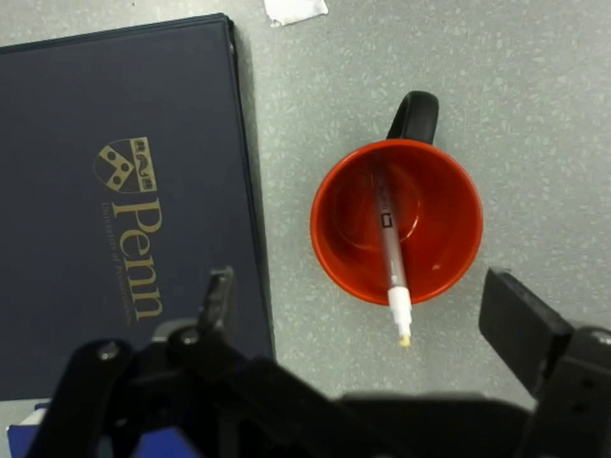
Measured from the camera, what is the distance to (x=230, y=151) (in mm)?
305

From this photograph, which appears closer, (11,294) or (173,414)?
(173,414)

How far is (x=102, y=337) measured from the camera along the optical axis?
0.34 m

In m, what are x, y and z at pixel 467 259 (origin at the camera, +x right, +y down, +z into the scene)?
(0.084, 0.016, 0.252)

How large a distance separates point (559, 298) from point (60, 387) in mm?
336

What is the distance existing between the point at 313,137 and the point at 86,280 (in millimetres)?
194

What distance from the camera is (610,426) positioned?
85 mm

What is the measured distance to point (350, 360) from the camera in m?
0.35

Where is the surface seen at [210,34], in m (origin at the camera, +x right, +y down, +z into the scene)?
(-0.059, -0.120, 0.286)

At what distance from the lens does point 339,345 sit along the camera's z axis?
1.148 feet

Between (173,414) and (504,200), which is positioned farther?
(504,200)

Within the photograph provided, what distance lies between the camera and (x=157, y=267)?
32.6cm

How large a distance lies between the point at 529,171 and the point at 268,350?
0.22 metres

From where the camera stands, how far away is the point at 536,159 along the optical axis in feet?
1.07

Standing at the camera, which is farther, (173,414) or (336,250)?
(336,250)

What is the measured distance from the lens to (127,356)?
104 millimetres

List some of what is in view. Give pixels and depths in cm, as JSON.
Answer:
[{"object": "binder", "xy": [16, 222], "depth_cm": 31.7}, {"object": "pen", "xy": [394, 255], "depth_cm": 26.2}]

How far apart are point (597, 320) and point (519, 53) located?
0.19 m
